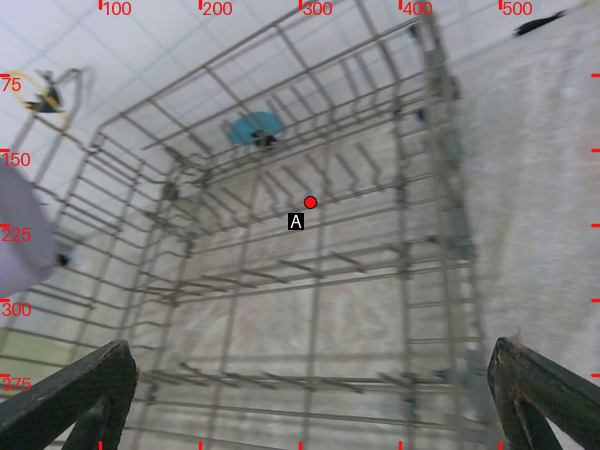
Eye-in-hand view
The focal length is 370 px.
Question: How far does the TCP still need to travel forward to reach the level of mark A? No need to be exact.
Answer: 14 inches.

